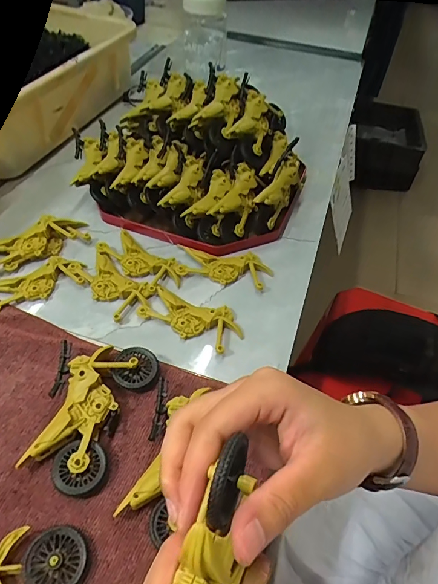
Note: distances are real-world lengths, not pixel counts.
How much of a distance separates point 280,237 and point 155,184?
0.15 meters

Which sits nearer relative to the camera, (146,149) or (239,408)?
(239,408)

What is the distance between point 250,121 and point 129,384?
1.049ft

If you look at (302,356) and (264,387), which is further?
(302,356)

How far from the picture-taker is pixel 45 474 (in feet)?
0.93

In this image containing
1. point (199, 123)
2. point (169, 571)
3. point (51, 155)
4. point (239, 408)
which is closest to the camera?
point (169, 571)

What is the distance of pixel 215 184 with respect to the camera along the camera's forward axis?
18.09 inches

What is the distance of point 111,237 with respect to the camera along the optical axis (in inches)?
17.79

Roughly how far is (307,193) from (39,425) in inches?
16.04

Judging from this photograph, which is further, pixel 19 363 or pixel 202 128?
pixel 202 128

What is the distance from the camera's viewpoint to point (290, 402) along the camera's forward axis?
0.19m

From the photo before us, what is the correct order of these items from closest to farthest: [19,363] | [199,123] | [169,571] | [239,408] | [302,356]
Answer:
[169,571]
[239,408]
[19,363]
[199,123]
[302,356]

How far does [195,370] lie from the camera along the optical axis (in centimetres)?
35.5

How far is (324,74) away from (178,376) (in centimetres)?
74.0

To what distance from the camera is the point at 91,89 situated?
566mm

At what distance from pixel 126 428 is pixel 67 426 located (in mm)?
44

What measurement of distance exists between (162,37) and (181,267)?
667 millimetres

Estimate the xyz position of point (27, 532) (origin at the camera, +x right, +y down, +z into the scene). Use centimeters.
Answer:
(-12.2, 15.4, 25.6)

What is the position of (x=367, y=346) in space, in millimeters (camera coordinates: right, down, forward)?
(237, 88, 639)

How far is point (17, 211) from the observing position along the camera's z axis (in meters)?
0.51

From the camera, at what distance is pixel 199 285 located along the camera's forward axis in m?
0.42

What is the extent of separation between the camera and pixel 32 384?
1.071ft

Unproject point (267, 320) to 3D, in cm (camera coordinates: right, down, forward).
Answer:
(4.7, 2.8, 38.9)
